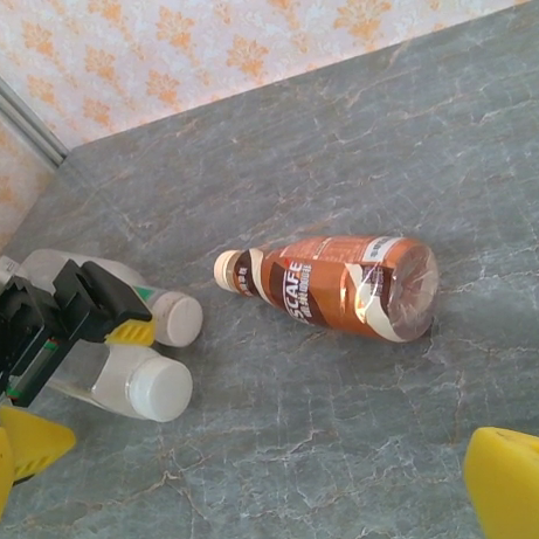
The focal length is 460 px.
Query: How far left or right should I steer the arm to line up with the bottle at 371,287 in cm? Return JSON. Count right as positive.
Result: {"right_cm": 7.0}
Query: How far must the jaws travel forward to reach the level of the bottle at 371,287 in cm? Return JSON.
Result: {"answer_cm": 14.6}
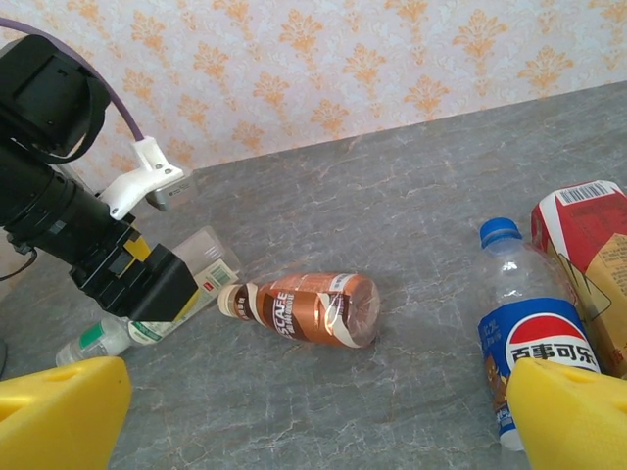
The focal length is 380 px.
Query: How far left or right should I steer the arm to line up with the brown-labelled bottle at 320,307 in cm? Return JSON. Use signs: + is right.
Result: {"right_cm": 0.2}
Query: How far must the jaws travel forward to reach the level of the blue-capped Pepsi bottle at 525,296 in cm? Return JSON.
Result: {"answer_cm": 13.9}
